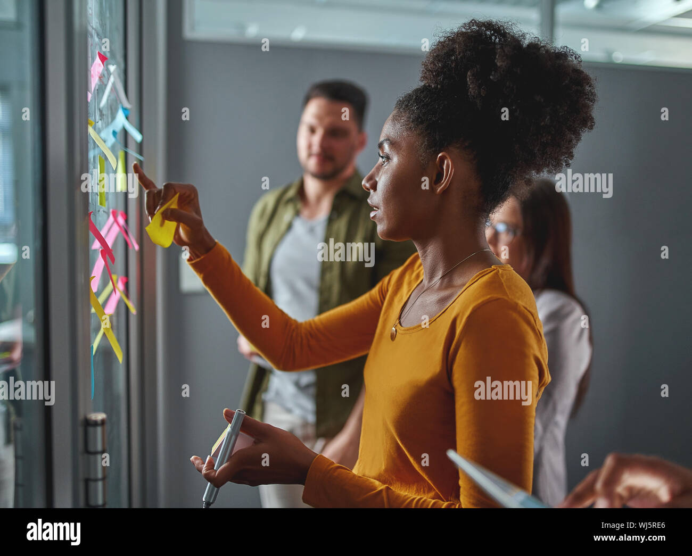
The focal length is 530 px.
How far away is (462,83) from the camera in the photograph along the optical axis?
2.00 feet

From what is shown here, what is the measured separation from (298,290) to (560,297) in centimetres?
69

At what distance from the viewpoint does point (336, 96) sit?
1449 millimetres

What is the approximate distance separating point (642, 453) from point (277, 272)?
3.96 feet

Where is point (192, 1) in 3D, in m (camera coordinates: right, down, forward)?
(-0.42, -0.76, 1.45)

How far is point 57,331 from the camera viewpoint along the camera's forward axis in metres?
0.52

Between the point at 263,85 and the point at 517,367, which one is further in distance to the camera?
the point at 263,85

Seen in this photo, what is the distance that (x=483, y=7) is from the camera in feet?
5.16

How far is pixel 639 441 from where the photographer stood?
62.0 inches

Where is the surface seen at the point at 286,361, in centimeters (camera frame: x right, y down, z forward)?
(-9, 13, 80)

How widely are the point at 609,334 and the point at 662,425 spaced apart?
294 millimetres

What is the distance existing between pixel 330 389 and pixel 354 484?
84 cm

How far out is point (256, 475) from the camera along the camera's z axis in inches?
22.9

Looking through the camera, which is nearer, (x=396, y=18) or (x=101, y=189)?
(x=101, y=189)

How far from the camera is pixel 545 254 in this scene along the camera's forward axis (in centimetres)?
142

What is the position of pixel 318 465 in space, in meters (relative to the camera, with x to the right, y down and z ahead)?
(-0.03, 0.21, 0.59)

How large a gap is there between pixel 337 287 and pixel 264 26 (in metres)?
0.77

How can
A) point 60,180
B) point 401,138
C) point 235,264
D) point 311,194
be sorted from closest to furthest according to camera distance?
1. point 60,180
2. point 401,138
3. point 235,264
4. point 311,194

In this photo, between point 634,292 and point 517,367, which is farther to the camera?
point 634,292

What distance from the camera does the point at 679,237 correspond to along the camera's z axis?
1569 mm

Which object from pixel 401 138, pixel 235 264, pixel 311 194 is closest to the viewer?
pixel 401 138

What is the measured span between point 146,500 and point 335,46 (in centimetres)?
126

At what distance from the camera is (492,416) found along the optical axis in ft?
1.68
